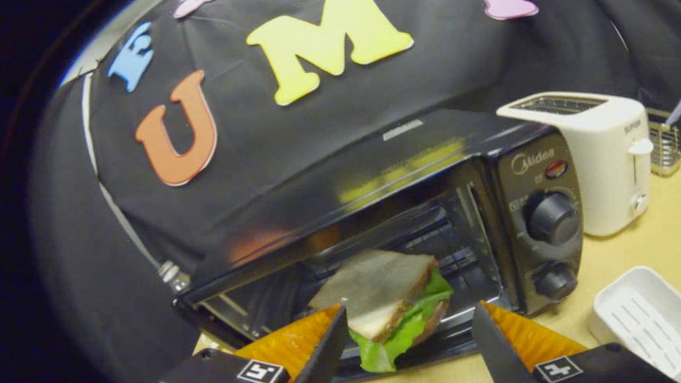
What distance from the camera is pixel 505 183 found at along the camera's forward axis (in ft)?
0.375

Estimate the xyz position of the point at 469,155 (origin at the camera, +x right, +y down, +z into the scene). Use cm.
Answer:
(6.5, -2.2, 11.7)

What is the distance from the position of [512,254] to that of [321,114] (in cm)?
52.5

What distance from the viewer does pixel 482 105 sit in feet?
1.571

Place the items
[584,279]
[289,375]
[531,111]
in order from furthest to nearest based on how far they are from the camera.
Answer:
[531,111] → [584,279] → [289,375]

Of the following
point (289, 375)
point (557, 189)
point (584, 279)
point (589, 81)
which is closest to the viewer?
point (289, 375)

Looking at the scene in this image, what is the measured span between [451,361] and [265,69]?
0.730m

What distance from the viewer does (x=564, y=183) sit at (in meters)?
0.109

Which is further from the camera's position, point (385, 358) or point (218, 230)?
point (218, 230)

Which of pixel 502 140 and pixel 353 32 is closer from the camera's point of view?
pixel 502 140

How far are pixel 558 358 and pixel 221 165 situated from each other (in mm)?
730

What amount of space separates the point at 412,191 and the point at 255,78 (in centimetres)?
61.7

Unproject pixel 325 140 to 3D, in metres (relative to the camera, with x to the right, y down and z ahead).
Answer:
(-0.039, -0.133, 0.583)

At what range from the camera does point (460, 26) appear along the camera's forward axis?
0.427 metres

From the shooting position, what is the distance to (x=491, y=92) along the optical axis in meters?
0.465

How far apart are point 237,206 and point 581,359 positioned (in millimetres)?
716

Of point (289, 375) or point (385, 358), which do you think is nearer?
point (289, 375)

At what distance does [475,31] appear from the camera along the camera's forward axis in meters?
0.422

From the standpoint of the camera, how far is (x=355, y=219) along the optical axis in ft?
0.426

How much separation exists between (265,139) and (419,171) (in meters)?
0.542

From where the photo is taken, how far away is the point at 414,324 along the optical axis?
0.200 metres

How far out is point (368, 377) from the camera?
0.207 metres

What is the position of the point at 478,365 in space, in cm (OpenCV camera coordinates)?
(11.6, 18.3, 15.4)
